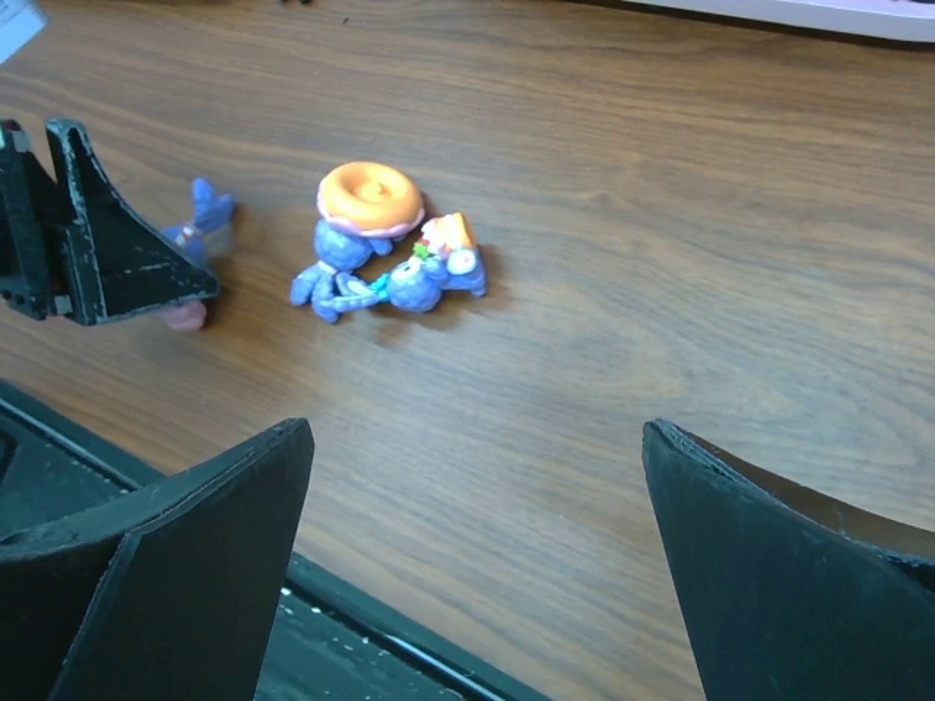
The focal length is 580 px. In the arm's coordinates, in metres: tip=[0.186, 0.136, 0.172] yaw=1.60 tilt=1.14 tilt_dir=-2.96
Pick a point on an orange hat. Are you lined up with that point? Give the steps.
Orange hat: pixel (368, 197)
Spot straight below the gripper: (575, 462)
Offset right in the picture ≈ -0.107 m
Offset up in the picture ≈ 0.150 m
Picture right, in the arm's axes = (cos(yaw), sin(yaw)) = (cos(1.60), sin(1.60)) = (-0.029, 1.000)
Picture up, in the arm's axes = (-sin(yaw), cos(yaw)) = (-1.000, -0.029)
Move = offset right × picture right + offset up × picture up = -0.107 × (-0.029, 1.000) + 0.150 × (-1.000, -0.029) = (-0.147, -0.111) m
New position = tip + move = (0.186, 0.136) + (-0.147, -0.111) = (0.039, 0.025) m
Distance to move = √((-0.147)² + (-0.111)²) = 0.184 m
Lined up (within 0.02 m)? 0.184 ≥ 0.02, so no
